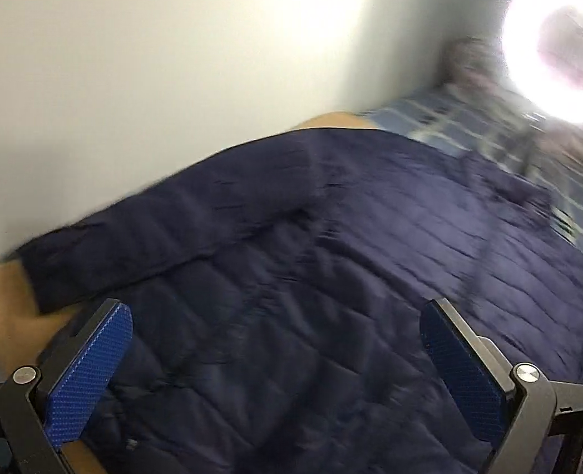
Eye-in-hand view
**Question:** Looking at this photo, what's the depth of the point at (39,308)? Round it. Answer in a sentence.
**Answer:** The camera is 27cm from the point at (39,308).

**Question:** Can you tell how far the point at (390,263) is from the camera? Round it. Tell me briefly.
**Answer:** Roughly 37cm from the viewpoint.

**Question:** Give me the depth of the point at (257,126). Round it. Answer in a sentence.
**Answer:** The camera is 53cm from the point at (257,126).

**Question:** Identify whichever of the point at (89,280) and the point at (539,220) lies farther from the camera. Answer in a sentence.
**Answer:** That would be the point at (539,220).

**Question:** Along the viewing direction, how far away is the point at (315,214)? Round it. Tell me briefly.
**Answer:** Roughly 41cm from the viewpoint.

